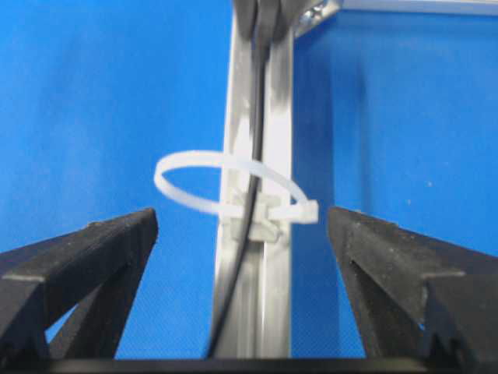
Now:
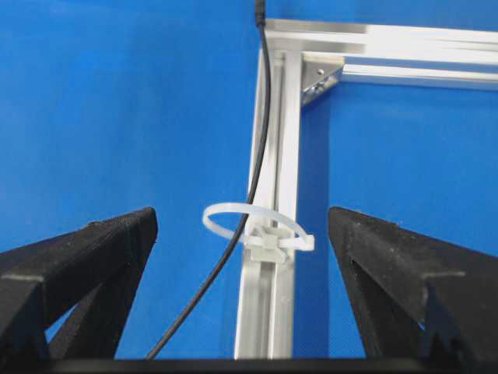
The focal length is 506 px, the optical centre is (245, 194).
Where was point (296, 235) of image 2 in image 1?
[293, 201]
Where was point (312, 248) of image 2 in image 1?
[314, 220]
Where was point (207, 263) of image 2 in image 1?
[173, 245]
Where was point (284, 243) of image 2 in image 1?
[275, 213]
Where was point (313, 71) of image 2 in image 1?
out of view
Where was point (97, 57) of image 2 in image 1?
out of view
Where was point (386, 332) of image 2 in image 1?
on the gripper
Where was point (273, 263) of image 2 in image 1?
[261, 242]
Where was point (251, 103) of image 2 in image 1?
[229, 39]
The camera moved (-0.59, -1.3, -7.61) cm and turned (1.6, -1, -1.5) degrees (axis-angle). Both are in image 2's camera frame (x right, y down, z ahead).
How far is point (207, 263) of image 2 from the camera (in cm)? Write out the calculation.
Same point in image 1: (173, 245)
Lens distortion: small
With the camera's turn undone = (173, 245) rotated by (-1.6, 1, 1.5) degrees = (180, 257)
Disparity in x = 180 - 207 = -27 px
Pixels from centre = 180 - 245 = -65 px
Depth = (focal length · move right - pixels from centre · move ahead) / disparity = (506 · (-0.59) - (-65) · (-7.61)) / (-27) = (-298.54 - 494.65) / (-27) = -793.19 / (-27) = 29.4 cm
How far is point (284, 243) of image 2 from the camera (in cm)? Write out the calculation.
Same point in image 1: (275, 213)
Lens distortion: small
With the camera's turn undone = (275, 213) rotated by (-1.6, 1, 1.5) degrees = (283, 228)
Disparity in y = 228 - 243 = -15 px
Pixels from centre = 228 - 194 = 34 px
Depth = (focal length · move down - pixels from centre · move ahead) / disparity = (506 · (-1.3) - 34 · (-7.61)) / (-15) = (-657.8 - (-258.74)) / (-15) = -399.06 / (-15) = 26.6 cm
